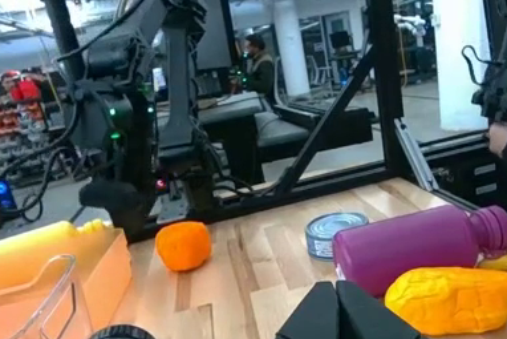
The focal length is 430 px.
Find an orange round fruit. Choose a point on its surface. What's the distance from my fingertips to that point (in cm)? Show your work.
Where the fingertips would meet: at (336, 297), depth ≈ 11.0 cm
Orange round fruit: at (185, 245), depth ≈ 56.8 cm
Forward = object depth − fingertip depth = 56.8 − 11.0 = 45.8 cm
Right of the fingertips ≈ -15.8 cm
Down from the fingertips ≈ 1.2 cm
Straight-line distance = √(forward² + right² + down²) = √(45.8² + (-15.8)² + 1.2²) = 48.5 cm
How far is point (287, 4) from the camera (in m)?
3.831
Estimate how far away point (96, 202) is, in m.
0.533
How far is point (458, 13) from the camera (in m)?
3.451
